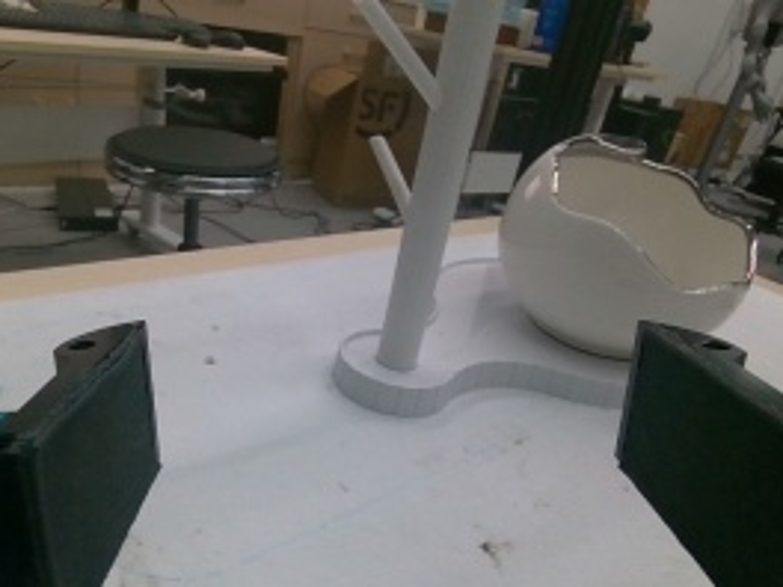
The white egg-shaped bowl sits 30.7 centimeters from the camera.
For the white egg-shaped bowl, the width is 12.4 centimeters.
